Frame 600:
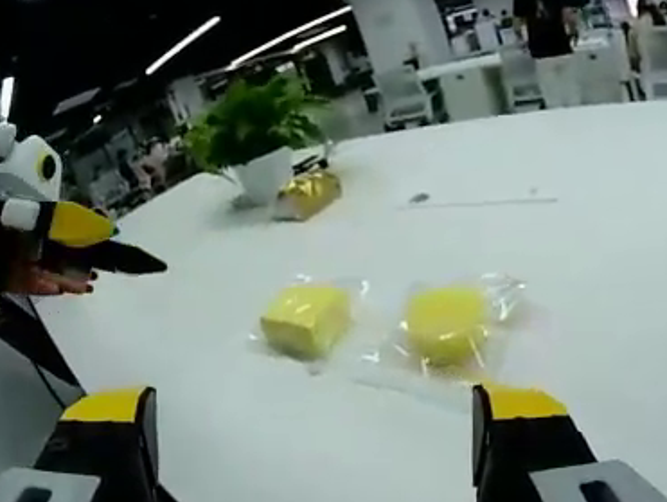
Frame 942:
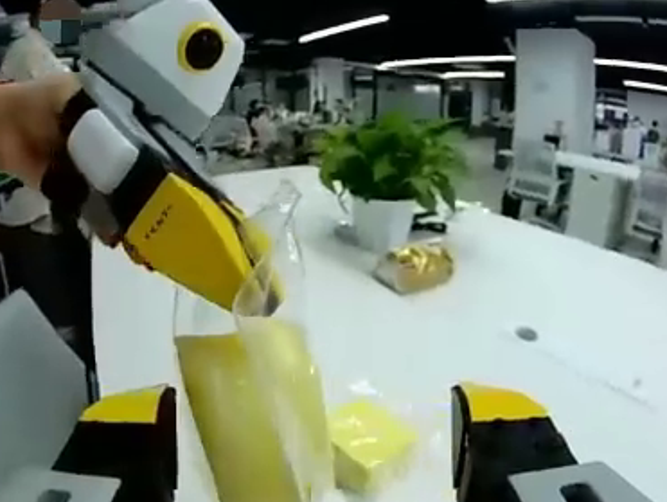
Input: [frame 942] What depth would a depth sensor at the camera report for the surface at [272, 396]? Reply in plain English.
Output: It's about 0.11 metres away.
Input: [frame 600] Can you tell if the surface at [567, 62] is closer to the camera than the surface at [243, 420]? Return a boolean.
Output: False
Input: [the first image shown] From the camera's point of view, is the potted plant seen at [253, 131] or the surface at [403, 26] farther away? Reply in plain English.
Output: The surface at [403, 26] is the more distant one.
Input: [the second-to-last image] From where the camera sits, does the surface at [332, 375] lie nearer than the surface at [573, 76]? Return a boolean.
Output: True
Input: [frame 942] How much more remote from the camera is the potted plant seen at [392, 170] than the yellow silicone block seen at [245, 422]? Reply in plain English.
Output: The potted plant seen at [392, 170] sits 0.65 metres further back.
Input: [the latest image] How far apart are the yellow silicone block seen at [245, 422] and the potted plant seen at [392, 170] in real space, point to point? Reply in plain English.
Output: It comes to 0.71 metres.
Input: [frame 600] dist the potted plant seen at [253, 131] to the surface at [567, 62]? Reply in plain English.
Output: My estimate is 2.52 metres.
